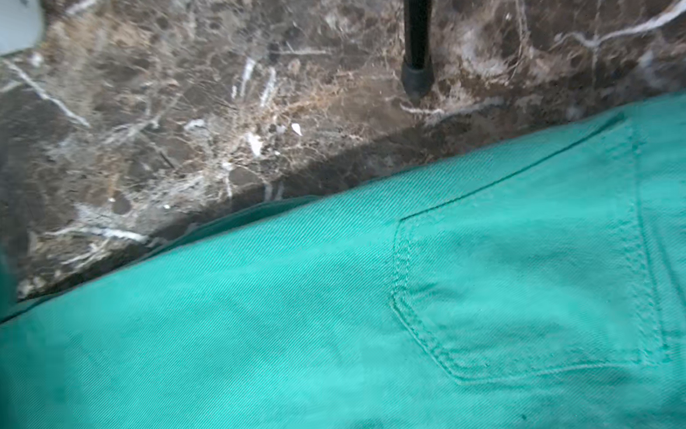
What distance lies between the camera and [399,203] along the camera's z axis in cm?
22.7

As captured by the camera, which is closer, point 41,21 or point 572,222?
point 572,222

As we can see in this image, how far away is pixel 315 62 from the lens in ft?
0.861

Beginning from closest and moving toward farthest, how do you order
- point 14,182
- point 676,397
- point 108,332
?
point 676,397, point 108,332, point 14,182

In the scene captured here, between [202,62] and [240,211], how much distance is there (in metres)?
0.100

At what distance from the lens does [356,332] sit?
245 mm

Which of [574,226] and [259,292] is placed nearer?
[574,226]

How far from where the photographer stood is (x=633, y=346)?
0.557 feet

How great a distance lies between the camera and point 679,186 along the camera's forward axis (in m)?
0.159

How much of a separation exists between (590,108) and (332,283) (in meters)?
0.180

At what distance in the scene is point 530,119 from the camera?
0.212m

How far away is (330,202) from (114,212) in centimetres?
17.6

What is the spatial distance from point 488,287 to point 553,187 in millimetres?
64

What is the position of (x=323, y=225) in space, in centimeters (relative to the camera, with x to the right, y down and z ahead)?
(-1.0, 0.7, 25.5)

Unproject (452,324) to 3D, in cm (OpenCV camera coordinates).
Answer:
(6.5, 6.1, 22.0)

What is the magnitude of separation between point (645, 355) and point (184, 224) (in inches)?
11.63

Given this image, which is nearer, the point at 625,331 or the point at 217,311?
the point at 625,331

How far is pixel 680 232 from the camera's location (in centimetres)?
15.8

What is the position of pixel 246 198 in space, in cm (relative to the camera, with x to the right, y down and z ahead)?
(-6.2, -0.9, 28.3)

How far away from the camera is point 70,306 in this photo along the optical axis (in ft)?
1.066

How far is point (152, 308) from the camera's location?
303 millimetres

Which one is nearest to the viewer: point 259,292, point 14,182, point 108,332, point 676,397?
point 676,397

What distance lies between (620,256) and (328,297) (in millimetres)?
170
